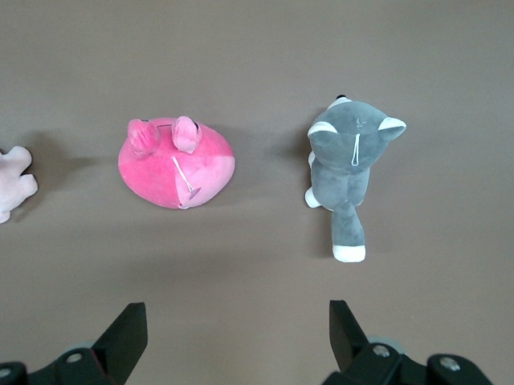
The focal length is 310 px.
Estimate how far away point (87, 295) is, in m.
0.624
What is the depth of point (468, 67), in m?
0.584
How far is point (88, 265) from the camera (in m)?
0.618
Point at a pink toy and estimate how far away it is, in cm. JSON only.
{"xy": [175, 162], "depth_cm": 45.4}
